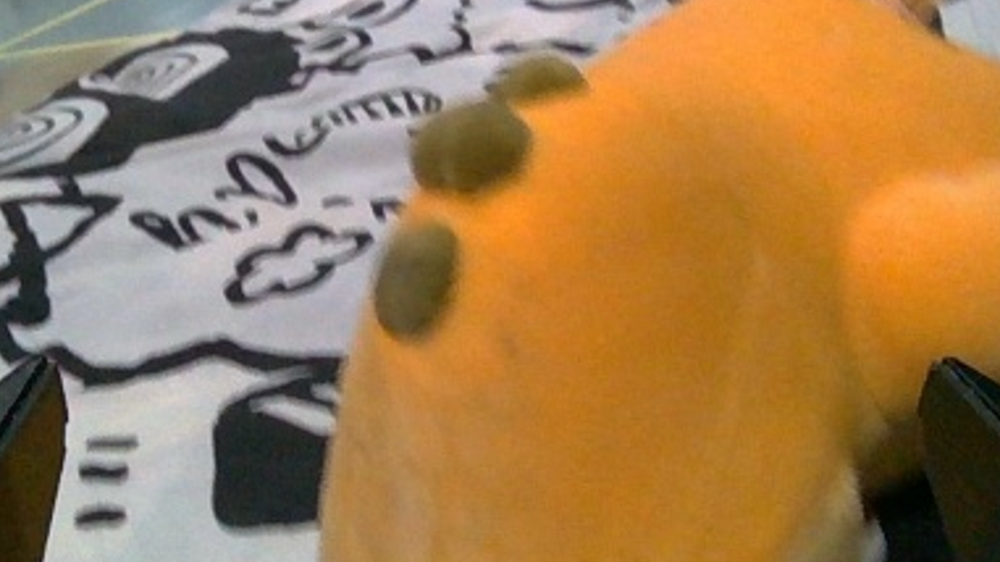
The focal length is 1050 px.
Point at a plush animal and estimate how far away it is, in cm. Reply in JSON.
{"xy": [662, 389], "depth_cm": 17.0}
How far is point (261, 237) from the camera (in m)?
0.475
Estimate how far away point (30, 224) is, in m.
0.531
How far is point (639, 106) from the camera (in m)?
0.196
